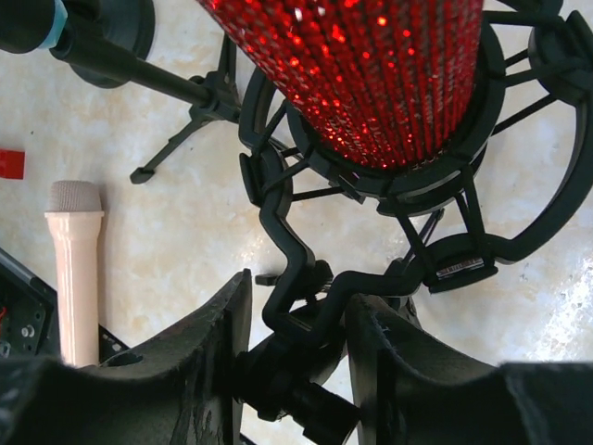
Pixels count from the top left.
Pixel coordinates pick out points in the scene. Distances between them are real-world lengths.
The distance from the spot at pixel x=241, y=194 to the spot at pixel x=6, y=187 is 32.7 cm.
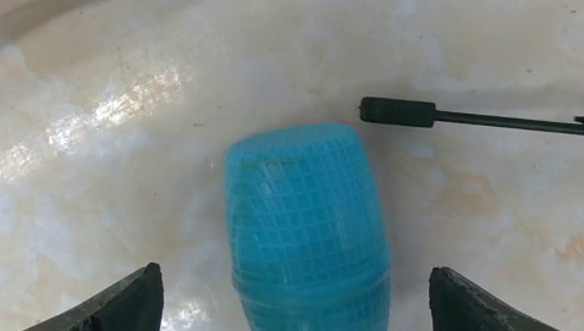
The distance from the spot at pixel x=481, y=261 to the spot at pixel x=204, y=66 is 11.3 cm.
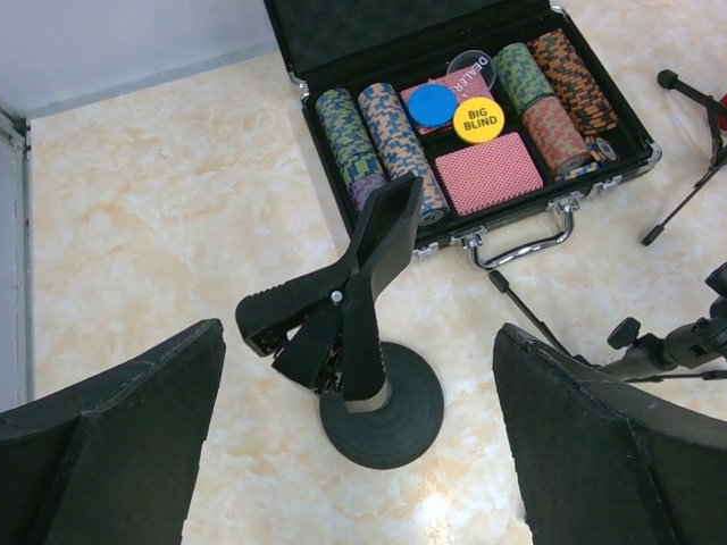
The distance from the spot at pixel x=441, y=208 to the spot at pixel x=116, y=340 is 34.2 cm.
